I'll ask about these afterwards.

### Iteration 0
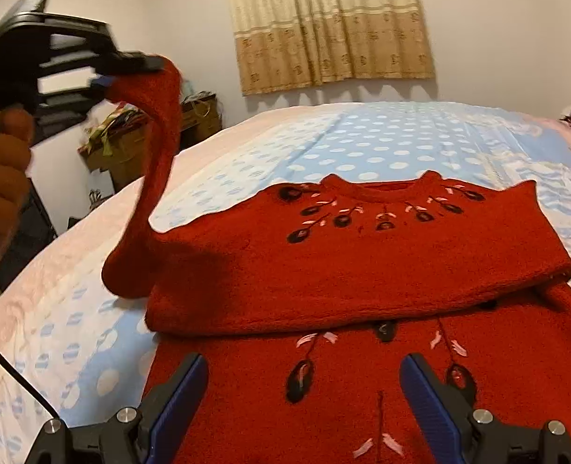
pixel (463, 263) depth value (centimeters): 20

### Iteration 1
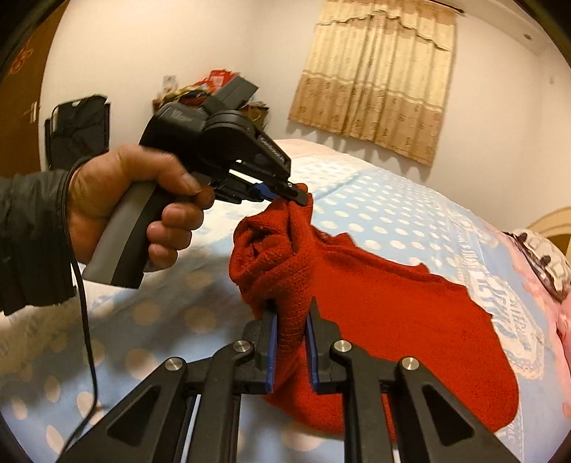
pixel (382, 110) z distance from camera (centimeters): 174
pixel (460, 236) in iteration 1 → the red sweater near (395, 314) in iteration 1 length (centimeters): 53

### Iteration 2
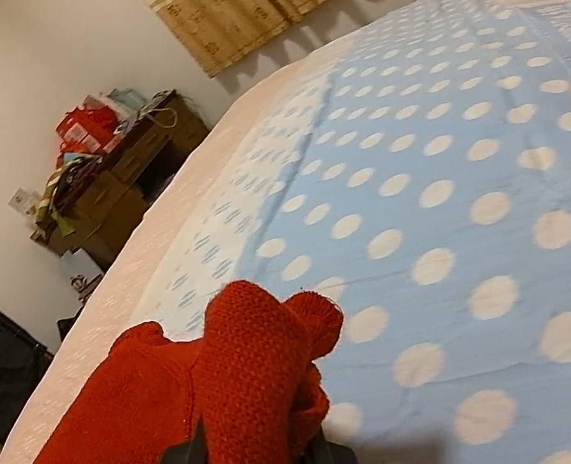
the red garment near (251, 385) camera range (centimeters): 9

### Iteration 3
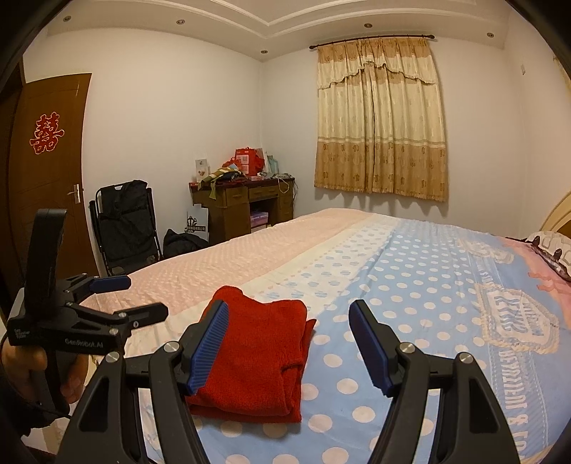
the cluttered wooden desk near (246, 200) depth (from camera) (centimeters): 213
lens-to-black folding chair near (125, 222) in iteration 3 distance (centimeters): 151
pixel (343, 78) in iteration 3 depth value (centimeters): 195
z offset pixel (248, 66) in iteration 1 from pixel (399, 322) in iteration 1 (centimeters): 210
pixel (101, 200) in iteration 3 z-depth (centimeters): 132
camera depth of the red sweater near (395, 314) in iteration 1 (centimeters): 23
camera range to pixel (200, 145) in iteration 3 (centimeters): 212
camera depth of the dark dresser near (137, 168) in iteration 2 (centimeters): 207
